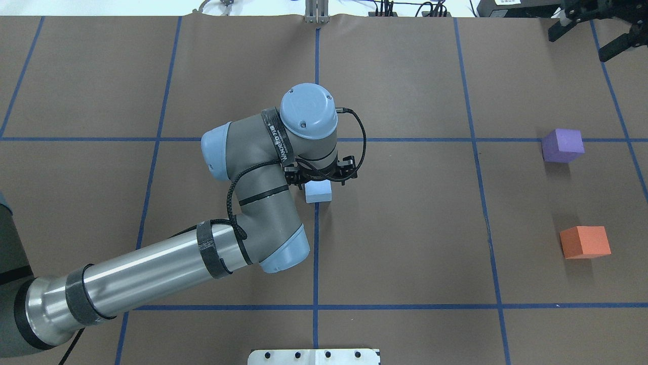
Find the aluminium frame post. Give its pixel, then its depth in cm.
(316, 11), 99.2 cm
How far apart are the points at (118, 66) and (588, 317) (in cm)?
130.2
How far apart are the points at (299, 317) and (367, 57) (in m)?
0.701
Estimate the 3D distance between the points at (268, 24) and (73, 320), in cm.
87.1
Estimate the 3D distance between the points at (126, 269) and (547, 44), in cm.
117.2
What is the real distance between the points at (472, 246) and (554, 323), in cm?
22.4
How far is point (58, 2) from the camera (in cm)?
118.7
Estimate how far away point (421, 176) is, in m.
0.865
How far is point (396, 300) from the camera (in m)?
0.764
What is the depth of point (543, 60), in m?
0.994
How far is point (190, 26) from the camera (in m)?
1.013
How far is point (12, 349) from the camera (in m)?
0.430
